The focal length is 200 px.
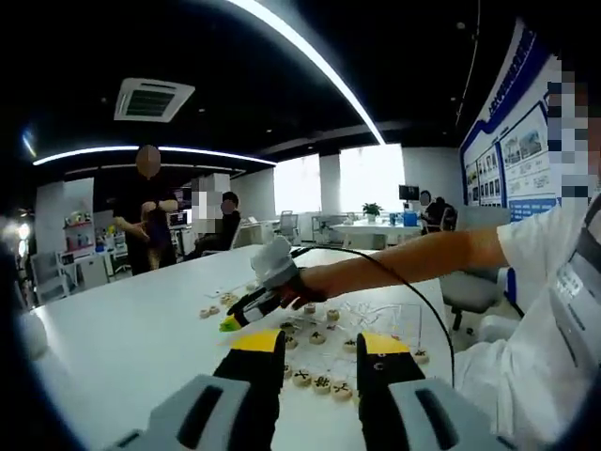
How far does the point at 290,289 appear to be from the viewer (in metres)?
0.33

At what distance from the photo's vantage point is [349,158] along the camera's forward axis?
190.19 inches

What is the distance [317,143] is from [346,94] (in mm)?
2844

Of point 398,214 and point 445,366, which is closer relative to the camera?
point 445,366

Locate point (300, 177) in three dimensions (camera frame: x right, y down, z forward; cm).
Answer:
(-43.8, -193.2, 557.2)

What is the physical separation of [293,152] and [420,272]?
5.86m

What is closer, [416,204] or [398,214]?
[398,214]

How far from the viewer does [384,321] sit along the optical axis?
0.36 m

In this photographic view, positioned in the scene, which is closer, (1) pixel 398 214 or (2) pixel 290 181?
(1) pixel 398 214

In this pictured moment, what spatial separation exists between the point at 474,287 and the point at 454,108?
138.84 inches

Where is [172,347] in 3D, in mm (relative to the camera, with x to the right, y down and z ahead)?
(-269, 195, 264)

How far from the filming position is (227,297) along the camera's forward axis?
0.49 metres

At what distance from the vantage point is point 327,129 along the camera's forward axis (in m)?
4.04

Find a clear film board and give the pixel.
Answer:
(385, 315)

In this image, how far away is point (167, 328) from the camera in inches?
12.69

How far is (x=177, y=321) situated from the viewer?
356mm

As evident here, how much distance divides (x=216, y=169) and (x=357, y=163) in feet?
14.37

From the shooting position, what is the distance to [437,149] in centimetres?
379.9
